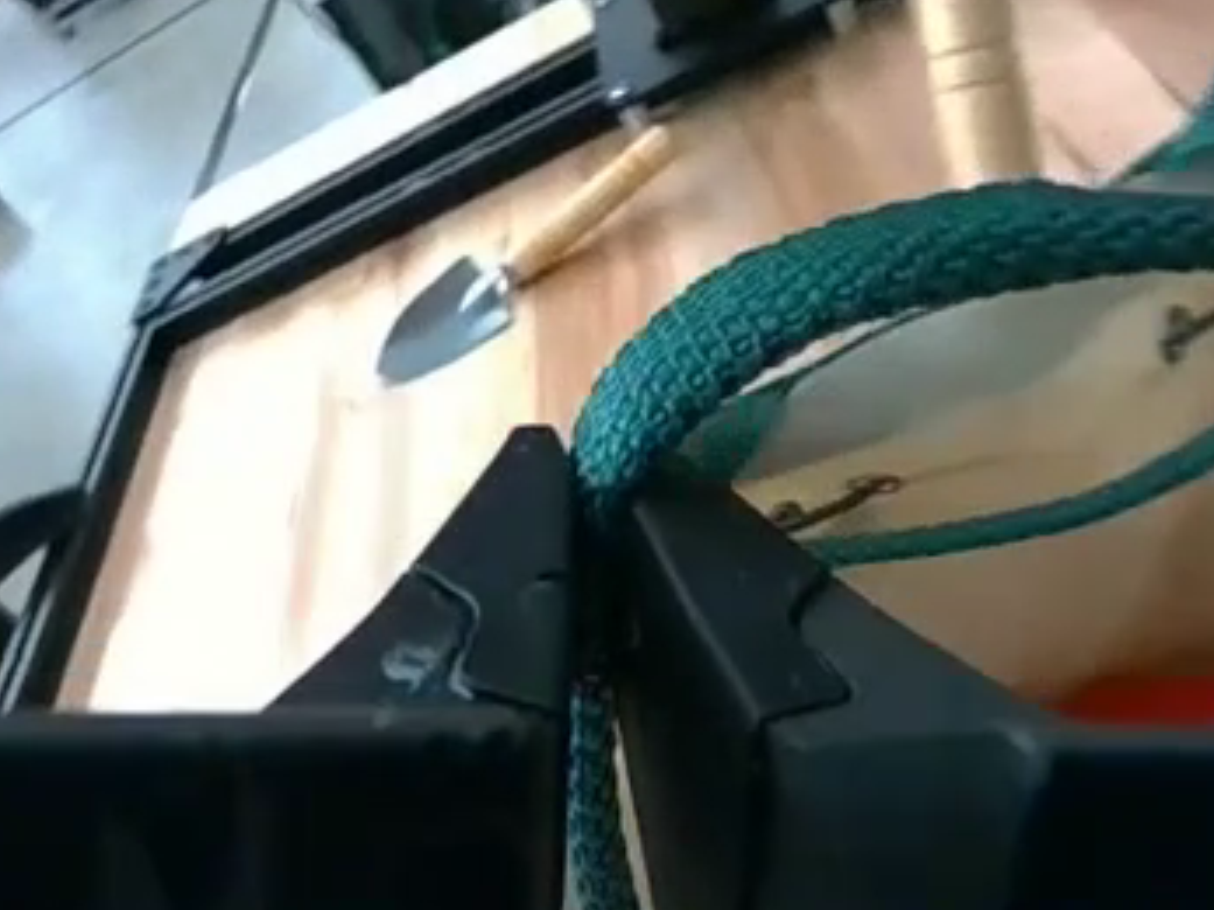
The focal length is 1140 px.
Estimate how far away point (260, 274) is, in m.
0.671
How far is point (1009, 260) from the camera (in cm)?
8.8
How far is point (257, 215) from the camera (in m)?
0.742
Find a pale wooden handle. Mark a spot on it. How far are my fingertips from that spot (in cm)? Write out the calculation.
Where the fingertips would meet: pixel (591, 505), depth ≈ 11.0 cm
Pale wooden handle: pixel (638, 162), depth ≈ 51.9 cm
Ahead = object depth − fingertip depth = 51.9 − 11.0 = 40.9 cm
Right of the fingertips ≈ 5.9 cm
Down from the fingertips ≈ -8.5 cm
Total distance = √(ahead² + right² + down²) = √(40.9² + 5.9² + (-8.5)²) = 42.2 cm
